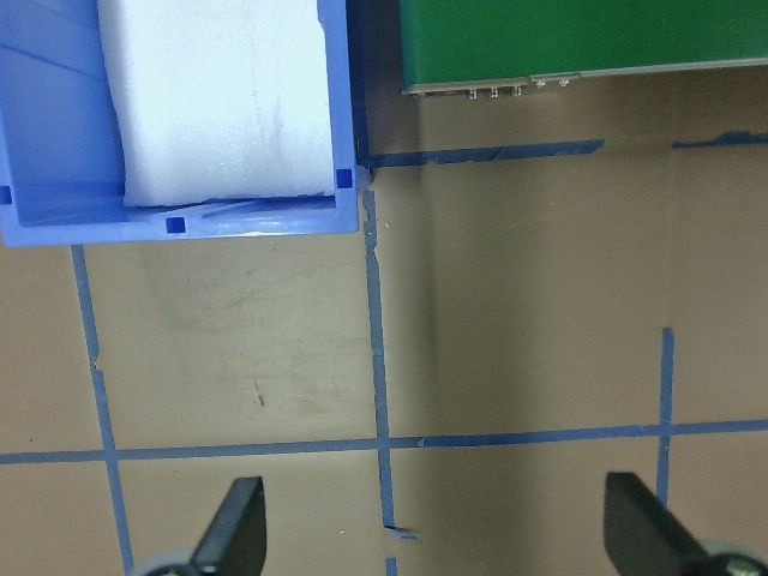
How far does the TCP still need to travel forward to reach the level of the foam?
25.7 cm

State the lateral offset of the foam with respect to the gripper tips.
13.3 cm to the left

